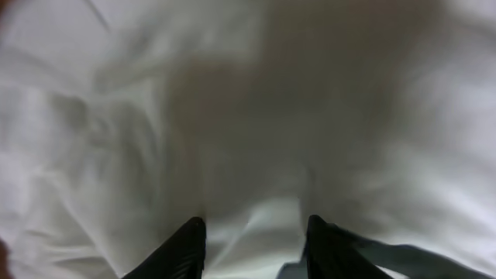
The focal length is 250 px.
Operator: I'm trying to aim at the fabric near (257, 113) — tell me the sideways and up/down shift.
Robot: 0.2 in to the right / 1.6 in up
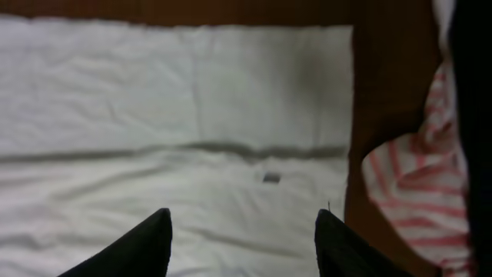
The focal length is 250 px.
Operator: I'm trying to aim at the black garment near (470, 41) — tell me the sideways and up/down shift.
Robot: 8.9 in to the right / 2.2 in up
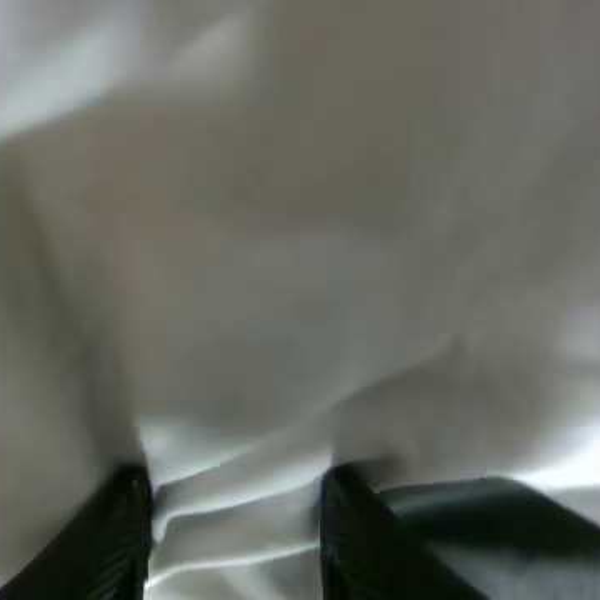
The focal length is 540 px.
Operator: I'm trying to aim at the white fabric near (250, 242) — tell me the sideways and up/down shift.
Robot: 0.2 in to the right / 1.8 in up
